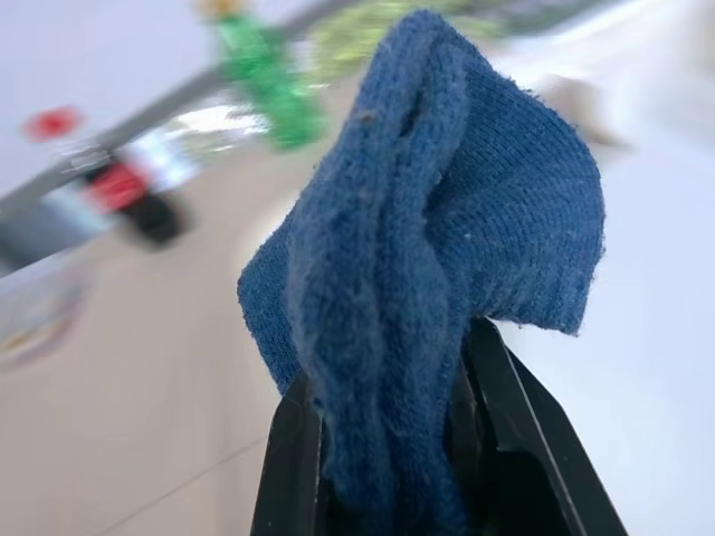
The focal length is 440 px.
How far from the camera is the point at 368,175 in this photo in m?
0.059

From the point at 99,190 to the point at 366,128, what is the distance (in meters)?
0.435

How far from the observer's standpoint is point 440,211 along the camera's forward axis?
0.079 meters

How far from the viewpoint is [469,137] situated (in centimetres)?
8.1

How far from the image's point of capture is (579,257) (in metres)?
0.084

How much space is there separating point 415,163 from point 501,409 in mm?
37

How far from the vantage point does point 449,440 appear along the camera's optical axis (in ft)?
0.208

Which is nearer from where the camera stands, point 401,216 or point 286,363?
point 401,216

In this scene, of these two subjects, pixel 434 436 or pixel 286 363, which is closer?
pixel 434 436

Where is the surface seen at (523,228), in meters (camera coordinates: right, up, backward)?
(0.031, 0.007, -0.079)

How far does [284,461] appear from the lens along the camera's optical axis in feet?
0.198

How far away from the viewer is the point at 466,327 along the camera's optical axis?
74 mm

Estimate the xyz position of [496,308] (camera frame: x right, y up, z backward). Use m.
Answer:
(0.027, -0.008, -0.081)

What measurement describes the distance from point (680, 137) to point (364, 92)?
244 millimetres

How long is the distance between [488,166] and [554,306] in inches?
1.15

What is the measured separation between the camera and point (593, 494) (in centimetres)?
5.6

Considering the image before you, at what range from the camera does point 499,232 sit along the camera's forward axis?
0.078m

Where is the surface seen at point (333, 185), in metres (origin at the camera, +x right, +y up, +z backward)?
(-0.003, 0.011, -0.060)

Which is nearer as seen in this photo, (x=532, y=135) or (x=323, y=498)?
(x=323, y=498)

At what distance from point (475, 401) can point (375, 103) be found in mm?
46

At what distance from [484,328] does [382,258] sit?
1.12 inches
